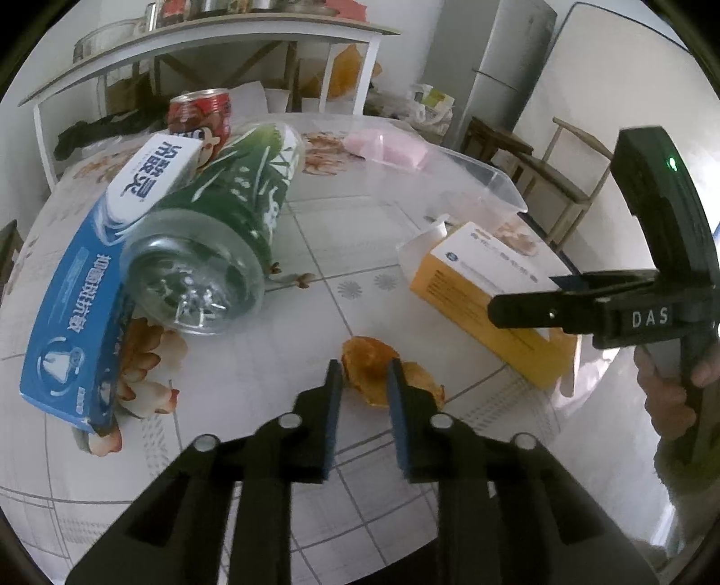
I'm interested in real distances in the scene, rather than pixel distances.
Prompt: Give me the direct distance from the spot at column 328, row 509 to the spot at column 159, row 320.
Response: 4.6 in

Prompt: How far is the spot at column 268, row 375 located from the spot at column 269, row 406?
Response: 0.6 in

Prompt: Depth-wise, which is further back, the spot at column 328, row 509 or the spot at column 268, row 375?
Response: The spot at column 268, row 375

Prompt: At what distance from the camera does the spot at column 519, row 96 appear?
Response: 49.6 in

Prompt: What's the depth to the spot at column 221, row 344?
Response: 5.0 in

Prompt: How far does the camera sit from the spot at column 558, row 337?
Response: 5.1 in

